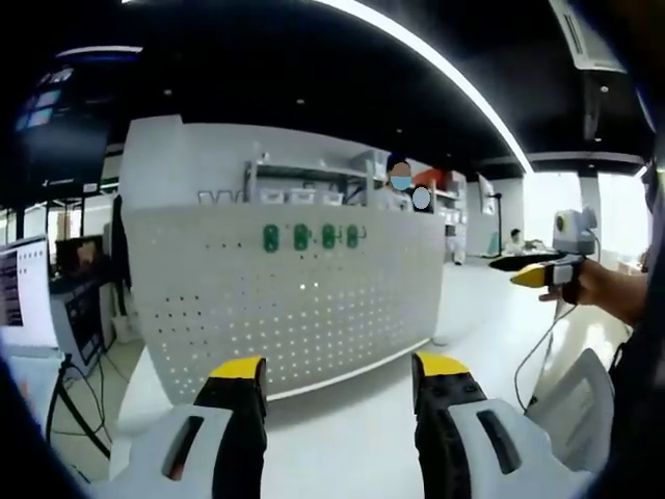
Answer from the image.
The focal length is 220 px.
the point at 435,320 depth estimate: 23.6 inches
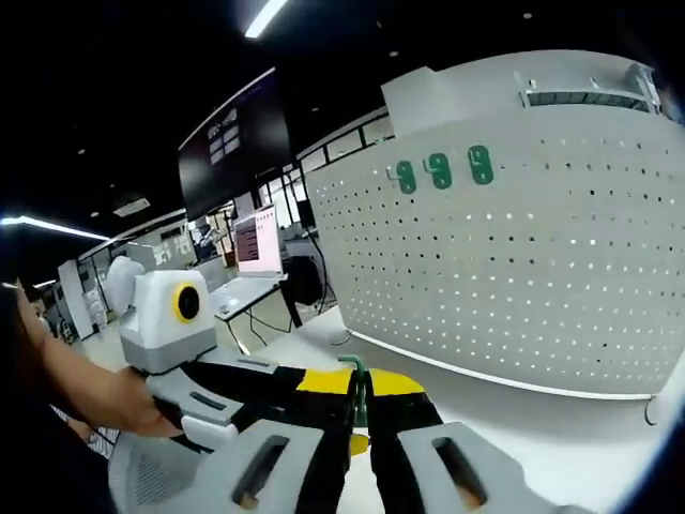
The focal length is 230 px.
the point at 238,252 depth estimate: 34.1 inches
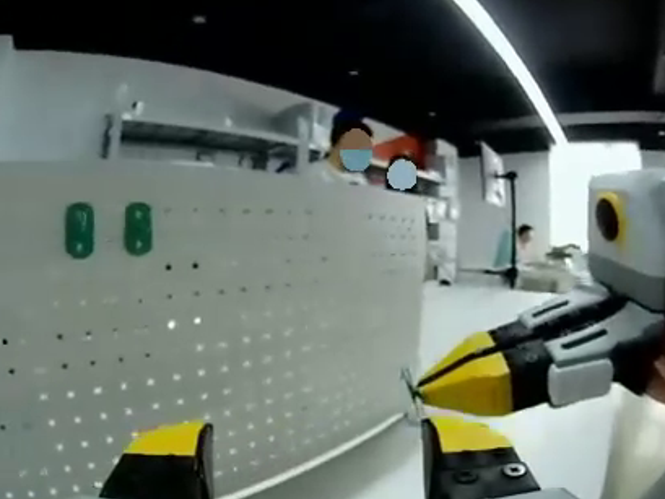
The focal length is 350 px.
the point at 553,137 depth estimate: 167.2 inches
